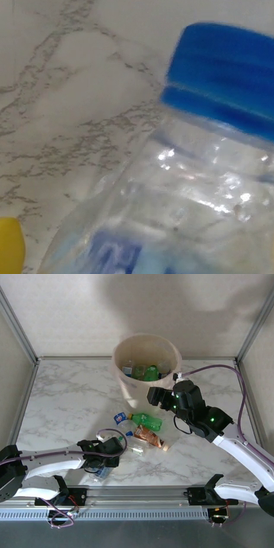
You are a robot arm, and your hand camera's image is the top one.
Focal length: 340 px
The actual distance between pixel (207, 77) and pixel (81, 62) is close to 4 centimetres.
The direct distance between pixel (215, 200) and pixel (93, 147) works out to 4 centimetres.
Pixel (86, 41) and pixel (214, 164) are 5 centimetres apart.
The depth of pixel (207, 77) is 9 centimetres.
